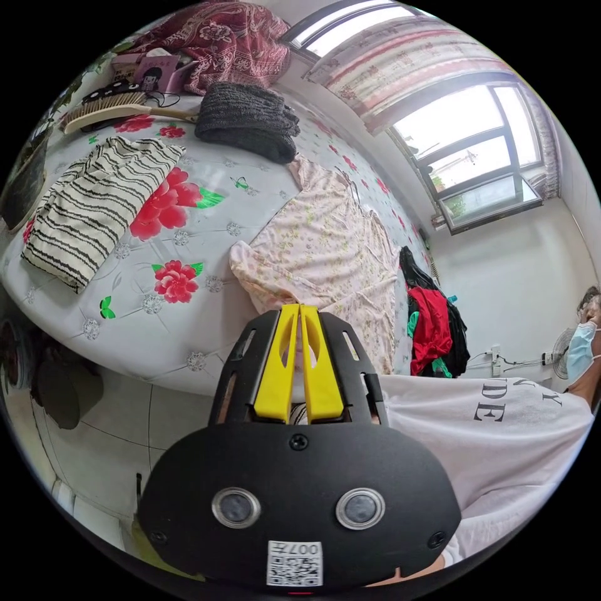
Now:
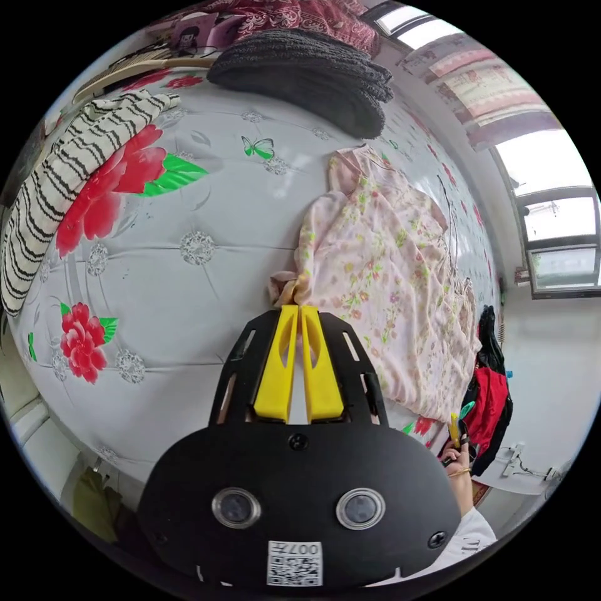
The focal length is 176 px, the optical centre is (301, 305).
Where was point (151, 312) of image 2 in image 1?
[222, 256]
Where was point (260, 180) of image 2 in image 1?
[248, 199]
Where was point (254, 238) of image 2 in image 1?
[255, 224]
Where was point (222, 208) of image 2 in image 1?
[238, 213]
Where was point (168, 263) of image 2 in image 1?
[224, 236]
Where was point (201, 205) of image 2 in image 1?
[229, 212]
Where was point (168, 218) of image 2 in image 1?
[216, 218]
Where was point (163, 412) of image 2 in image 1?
[235, 304]
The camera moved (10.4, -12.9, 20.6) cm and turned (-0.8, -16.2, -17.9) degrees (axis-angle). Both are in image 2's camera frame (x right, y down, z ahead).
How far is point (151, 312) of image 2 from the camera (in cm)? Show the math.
Same point in image 1: (222, 256)
Lens distortion: too large to triangulate
Estimated depth ≈ 11.8 cm
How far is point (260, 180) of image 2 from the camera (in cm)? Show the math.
Same point in image 1: (248, 199)
Lens distortion: too large to triangulate
Estimated depth ≈ 16.0 cm
